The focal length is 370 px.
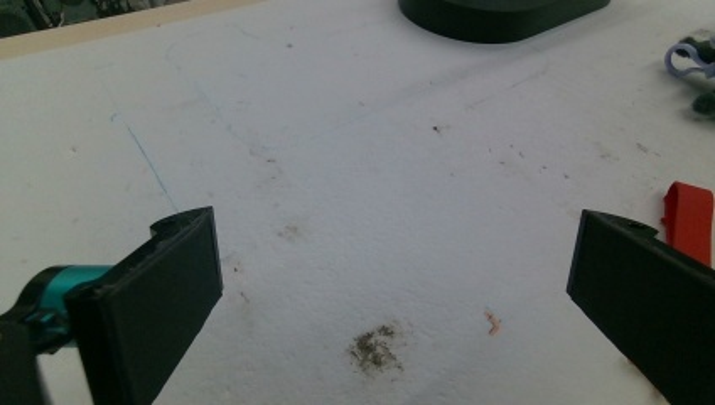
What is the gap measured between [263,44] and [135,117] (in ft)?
0.430

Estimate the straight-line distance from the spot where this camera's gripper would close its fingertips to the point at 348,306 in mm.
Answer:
67

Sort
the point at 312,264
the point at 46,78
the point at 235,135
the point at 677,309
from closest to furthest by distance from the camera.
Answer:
1. the point at 677,309
2. the point at 312,264
3. the point at 235,135
4. the point at 46,78

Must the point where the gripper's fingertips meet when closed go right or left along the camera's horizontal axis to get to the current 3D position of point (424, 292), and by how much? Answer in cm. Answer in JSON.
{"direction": "right", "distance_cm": 2.1}

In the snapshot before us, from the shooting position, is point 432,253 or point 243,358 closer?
point 243,358

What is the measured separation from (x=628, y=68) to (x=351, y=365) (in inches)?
14.80

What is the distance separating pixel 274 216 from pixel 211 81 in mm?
143

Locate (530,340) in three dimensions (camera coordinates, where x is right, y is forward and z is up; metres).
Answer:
(0.077, 0.160, -0.061)

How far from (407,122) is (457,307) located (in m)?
0.139

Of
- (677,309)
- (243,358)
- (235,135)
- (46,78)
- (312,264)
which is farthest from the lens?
(46,78)

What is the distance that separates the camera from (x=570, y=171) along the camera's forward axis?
9.28 inches

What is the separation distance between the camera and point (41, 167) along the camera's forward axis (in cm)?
20.5

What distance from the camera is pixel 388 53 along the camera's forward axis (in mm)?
325

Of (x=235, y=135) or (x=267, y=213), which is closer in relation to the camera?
(x=267, y=213)

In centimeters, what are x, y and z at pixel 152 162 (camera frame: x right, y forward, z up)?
(-12.0, 21.4, 2.3)

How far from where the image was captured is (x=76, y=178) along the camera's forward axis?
0.202 m

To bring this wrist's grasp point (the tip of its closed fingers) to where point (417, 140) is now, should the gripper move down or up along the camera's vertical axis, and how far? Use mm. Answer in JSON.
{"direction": "up", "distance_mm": 47}

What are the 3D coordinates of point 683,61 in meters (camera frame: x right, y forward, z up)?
(0.309, 0.341, 0.132)

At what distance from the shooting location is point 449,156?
0.779 ft

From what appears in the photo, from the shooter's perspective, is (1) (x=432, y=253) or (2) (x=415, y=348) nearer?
(2) (x=415, y=348)

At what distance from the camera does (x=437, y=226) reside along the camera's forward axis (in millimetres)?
198

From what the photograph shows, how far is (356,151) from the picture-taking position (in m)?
0.234

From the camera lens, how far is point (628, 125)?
0.276 meters

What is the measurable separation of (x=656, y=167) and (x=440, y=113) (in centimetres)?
14.9

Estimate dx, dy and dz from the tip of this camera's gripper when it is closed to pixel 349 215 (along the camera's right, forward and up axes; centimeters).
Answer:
(-1.4, 8.6, -0.1)

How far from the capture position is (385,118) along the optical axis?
25.8 cm

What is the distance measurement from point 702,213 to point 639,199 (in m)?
0.029
